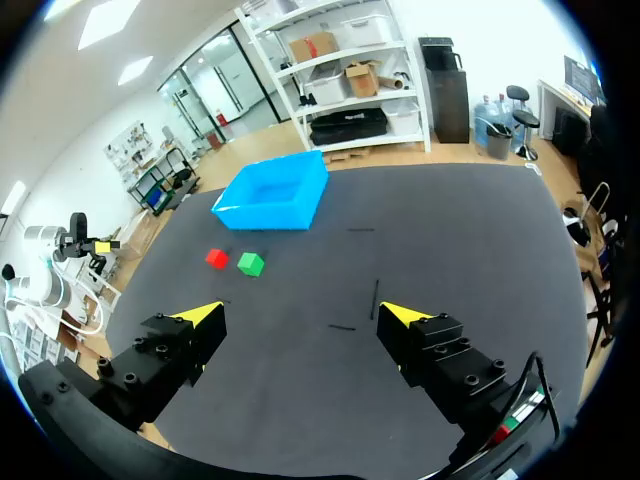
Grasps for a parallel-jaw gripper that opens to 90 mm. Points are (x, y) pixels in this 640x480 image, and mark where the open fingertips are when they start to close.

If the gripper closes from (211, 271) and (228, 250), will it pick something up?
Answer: Yes

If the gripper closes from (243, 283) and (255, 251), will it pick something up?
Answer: Yes

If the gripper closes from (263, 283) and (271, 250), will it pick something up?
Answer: No

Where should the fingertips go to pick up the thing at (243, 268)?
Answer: [[236, 276], [272, 256]]

